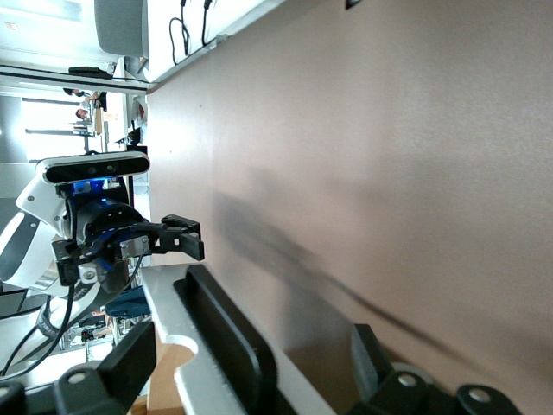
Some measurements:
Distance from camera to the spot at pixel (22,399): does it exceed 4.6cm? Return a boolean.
true
